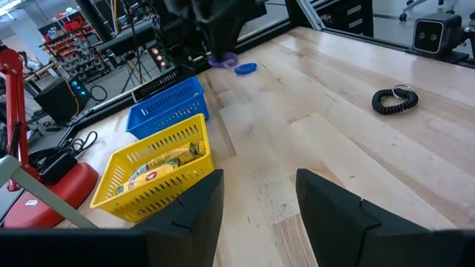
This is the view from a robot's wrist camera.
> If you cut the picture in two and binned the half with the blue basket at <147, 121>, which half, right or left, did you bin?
left
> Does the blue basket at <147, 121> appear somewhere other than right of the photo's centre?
yes
